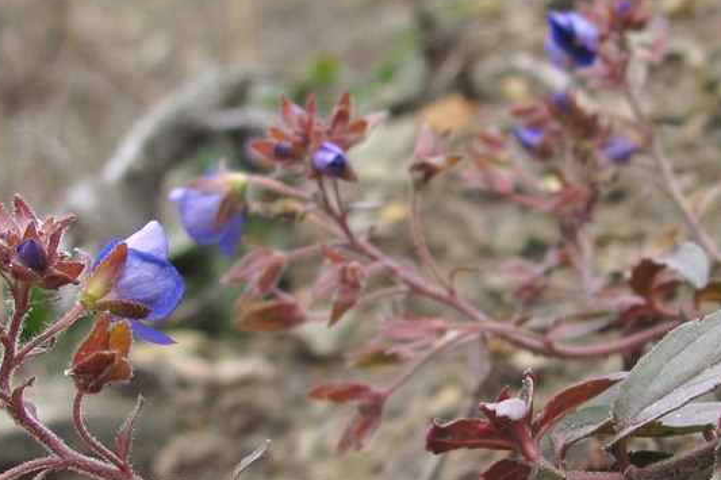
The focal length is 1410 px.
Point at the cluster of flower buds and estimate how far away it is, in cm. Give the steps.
Pixel: (313, 141)
Edge pixels: (249, 152), (376, 122)
Apparent size = √((376 − 249)² + (152 − 122)²) = 130 px
True size ≈ 1.9 cm
Depth = focal length × true size ÷ apparent size = 1410 × 1.9 ÷ 130 = 20.6 cm
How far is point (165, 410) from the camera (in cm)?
35.0
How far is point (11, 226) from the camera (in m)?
0.155
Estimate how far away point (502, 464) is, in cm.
16.5
